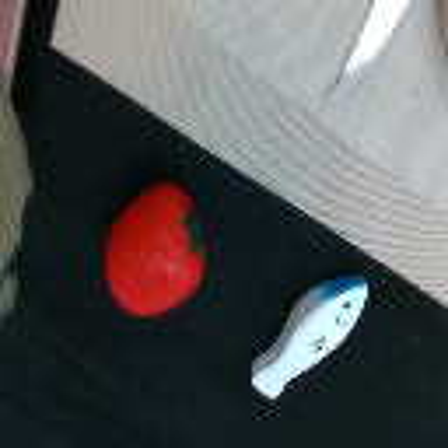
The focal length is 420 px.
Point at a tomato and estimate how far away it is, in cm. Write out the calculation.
Position in the image: (155, 250)
Endpoints: (107, 275), (201, 228)
Size in pixels = √((201 − 107)² + (275 − 228)²) = 105 px
Physical size ≈ 6.1 cm
Distance from the camera = focal length × physical size / size in pixels = 420 × 6.1 / 105 = 24.4 cm
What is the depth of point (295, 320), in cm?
31.2
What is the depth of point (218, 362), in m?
0.335
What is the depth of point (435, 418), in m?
0.362
